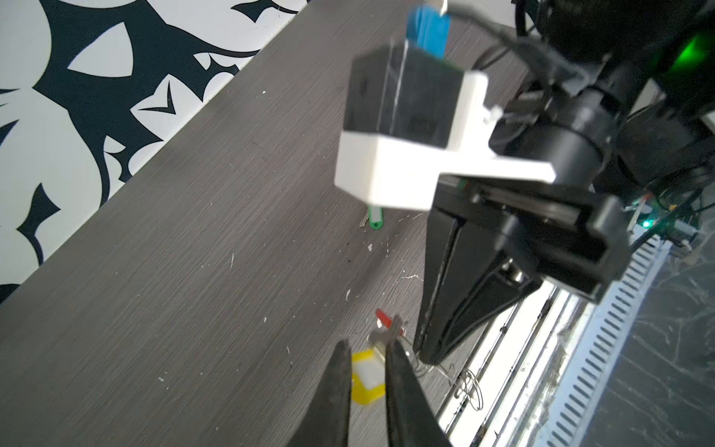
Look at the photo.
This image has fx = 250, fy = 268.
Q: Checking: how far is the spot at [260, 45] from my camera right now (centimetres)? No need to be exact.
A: Looks like 65 centimetres.
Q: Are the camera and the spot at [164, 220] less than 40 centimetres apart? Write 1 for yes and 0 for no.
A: 0
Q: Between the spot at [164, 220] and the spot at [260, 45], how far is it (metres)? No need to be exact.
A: Estimated: 0.47 metres.
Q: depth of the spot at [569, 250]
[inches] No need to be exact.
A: About 4 inches.
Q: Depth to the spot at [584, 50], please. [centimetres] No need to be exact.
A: Its depth is about 11 centimetres.
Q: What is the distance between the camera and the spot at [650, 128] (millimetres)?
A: I'd say 258 millimetres.
